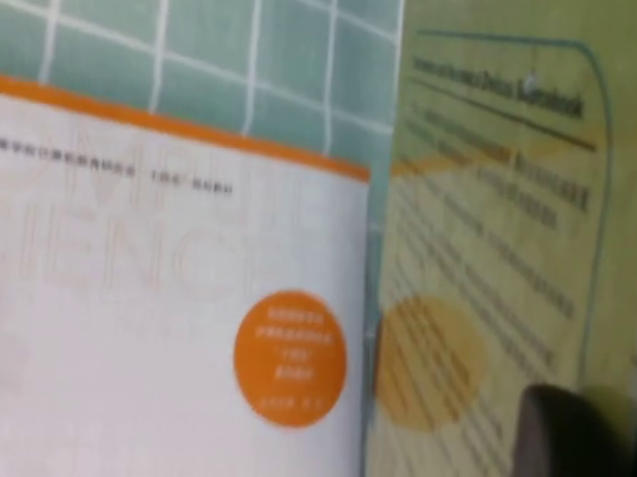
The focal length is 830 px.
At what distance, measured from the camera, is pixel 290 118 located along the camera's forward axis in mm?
332

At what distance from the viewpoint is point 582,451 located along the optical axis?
3.72 inches

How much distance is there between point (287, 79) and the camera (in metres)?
0.337

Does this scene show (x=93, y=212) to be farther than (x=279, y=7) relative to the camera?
No

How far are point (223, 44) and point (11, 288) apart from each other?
12.8 cm

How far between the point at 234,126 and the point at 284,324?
0.077 metres

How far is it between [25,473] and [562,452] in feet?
0.618

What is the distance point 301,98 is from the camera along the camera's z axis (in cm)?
33.9

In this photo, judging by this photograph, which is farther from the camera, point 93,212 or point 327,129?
point 327,129

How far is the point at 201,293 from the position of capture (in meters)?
0.280

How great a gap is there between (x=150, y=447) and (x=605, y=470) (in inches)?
7.68

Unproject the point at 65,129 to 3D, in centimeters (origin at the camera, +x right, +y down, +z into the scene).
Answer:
(-7.9, -3.4, 26.2)

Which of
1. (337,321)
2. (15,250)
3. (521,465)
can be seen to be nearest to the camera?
(521,465)

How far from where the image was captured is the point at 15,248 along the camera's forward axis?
248 mm

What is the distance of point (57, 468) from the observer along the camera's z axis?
0.245 m

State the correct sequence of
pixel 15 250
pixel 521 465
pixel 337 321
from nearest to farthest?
pixel 521 465 → pixel 15 250 → pixel 337 321

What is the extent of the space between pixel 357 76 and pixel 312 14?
1.29 inches

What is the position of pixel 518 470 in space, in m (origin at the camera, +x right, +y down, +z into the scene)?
(0.027, 0.031, 0.113)

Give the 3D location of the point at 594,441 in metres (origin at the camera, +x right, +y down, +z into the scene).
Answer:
(0.032, 0.023, 0.097)

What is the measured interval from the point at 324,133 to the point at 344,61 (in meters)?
0.037

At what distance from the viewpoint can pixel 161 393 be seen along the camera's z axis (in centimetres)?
26.7

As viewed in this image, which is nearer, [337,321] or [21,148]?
[21,148]

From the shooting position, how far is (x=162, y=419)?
0.873ft
